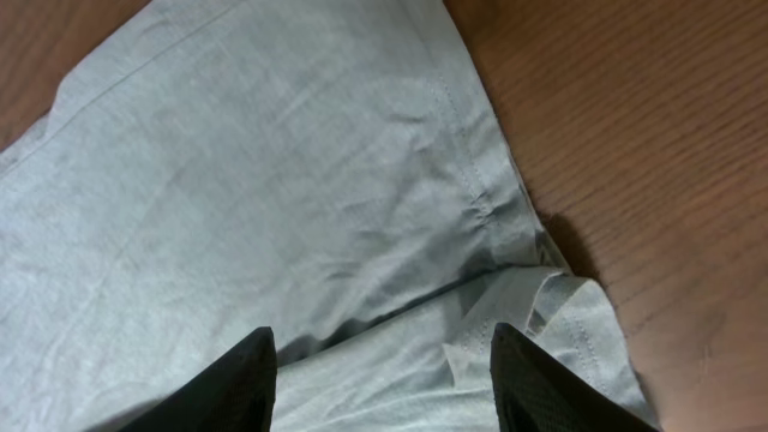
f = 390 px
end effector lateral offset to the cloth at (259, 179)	2.4 inches to the left
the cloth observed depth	7.6 inches
